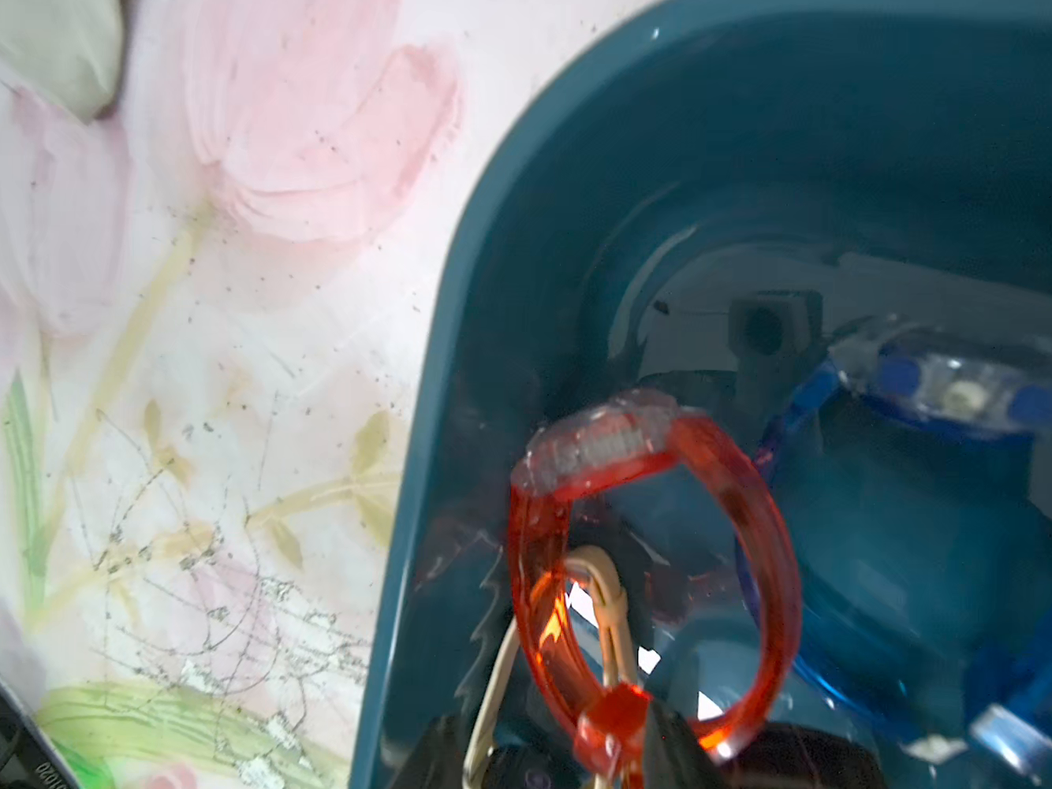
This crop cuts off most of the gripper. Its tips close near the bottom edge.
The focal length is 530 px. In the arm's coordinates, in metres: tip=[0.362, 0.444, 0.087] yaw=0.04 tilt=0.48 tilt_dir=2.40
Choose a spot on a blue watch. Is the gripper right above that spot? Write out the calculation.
Blue watch: pixel (944, 388)
Going straight down, the gripper lands at: (612, 627)
Error right in the image ≈ 0.060 m
Error up in the image ≈ 0.060 m
Image right, in the arm's axes = (cos(yaw), sin(yaw)) = (cos(0.04), sin(0.04)) = (0.999, 0.040)
Image up, in the arm's axes = (-sin(yaw), cos(yaw)) = (-0.040, 0.999)
Move = error right × image right + error up × image up = 0.060 × (0.999, 0.040) + 0.060 × (-0.040, 0.999) = (0.058, 0.062) m
New position = tip + move = (0.362, 0.444) + (0.058, 0.062) = (0.420, 0.506) m
Distance to move = √(0.058² + 0.062²) = 0.085 m
Lined up (within 0.02 m)? 0.085 ≥ 0.02, so no
